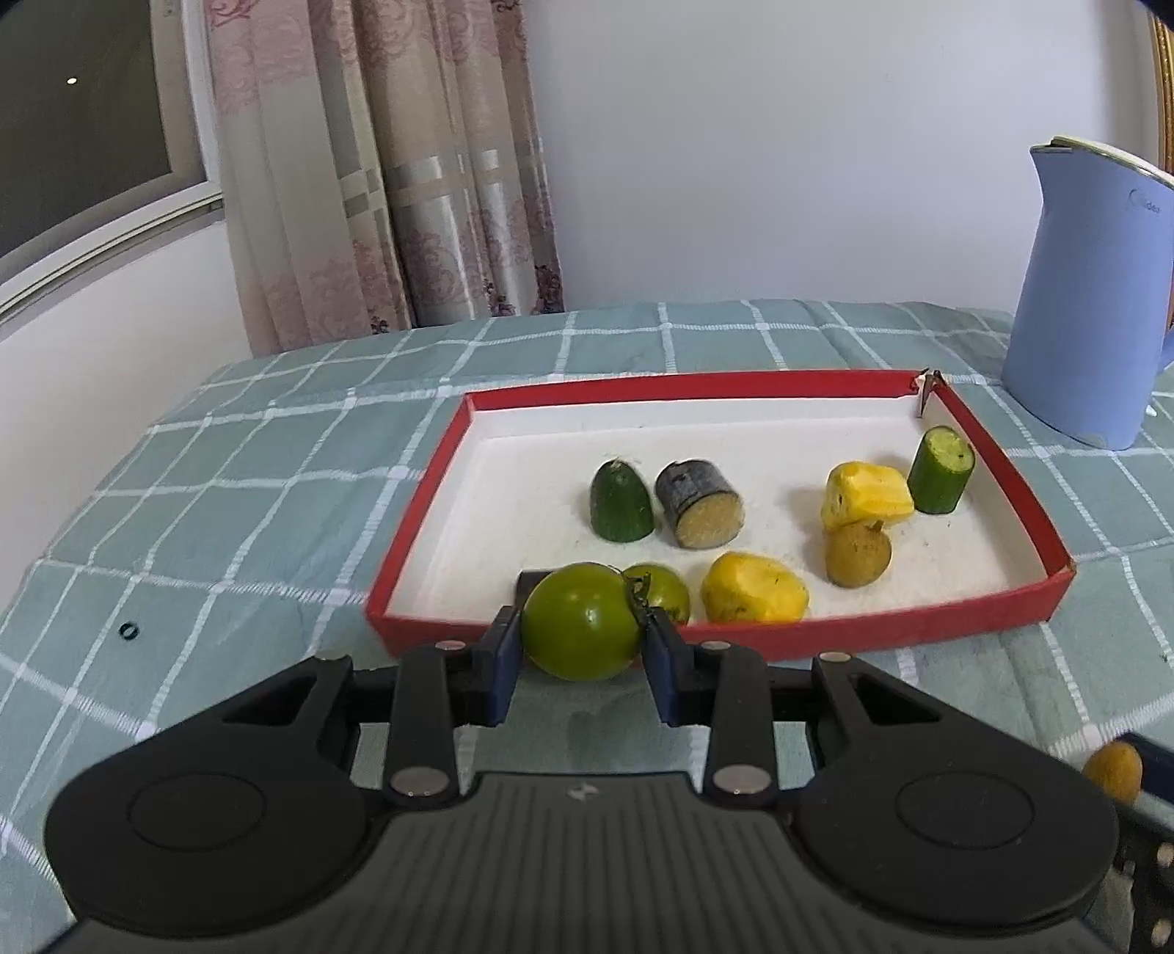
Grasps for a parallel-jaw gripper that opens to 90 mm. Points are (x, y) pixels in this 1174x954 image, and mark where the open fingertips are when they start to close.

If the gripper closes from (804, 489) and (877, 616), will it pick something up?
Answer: Yes

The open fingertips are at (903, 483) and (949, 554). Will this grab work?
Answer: No

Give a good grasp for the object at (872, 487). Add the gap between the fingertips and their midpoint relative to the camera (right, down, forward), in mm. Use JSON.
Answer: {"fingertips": [[795, 545], [932, 528]], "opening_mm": 78, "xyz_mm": [138, 23, 240]}

